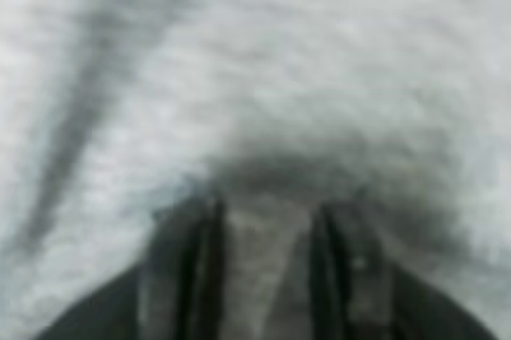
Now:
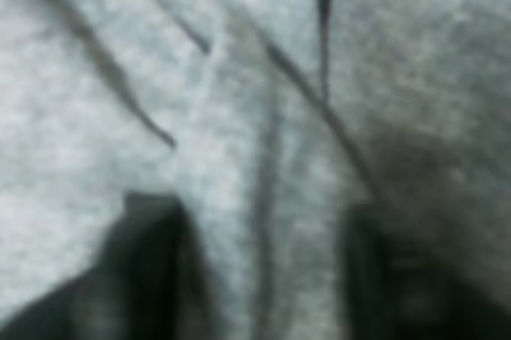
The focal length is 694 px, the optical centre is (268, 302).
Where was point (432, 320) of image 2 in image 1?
on the gripper
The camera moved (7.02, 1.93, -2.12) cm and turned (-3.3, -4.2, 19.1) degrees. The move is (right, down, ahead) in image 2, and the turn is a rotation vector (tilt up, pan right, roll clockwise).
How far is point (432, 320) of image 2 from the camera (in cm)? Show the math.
Match in image 1: it moves with the camera, so can't triangulate
Depth by eye ≈ 8.2 cm
